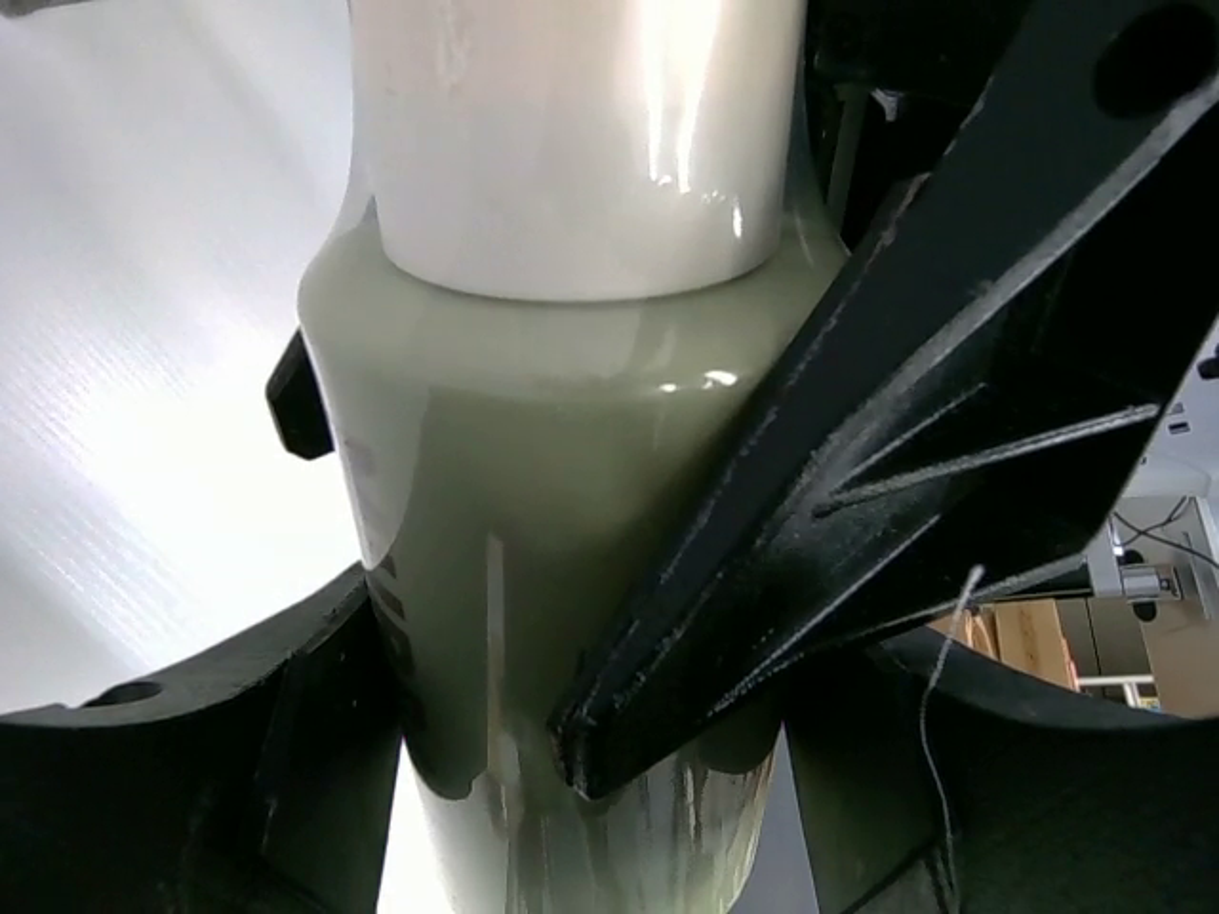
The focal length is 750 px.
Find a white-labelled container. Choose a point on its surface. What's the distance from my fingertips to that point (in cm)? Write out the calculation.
Where the fingertips would meet: at (602, 560), depth ≈ 14.9 cm
White-labelled container: at (568, 151), depth ≈ 6.3 cm
Forward = object depth - fingertip depth = 6.3 - 14.9 = -8.6 cm
Right of the fingertips ≈ -0.2 cm
Down from the fingertips ≈ -4.6 cm
Distance = √(forward² + right² + down²) = √((-8.6)² + (-0.2)² + (-4.6)²) = 9.8 cm
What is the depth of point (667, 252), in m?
0.069
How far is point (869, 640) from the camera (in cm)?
8.9
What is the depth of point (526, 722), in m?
0.092
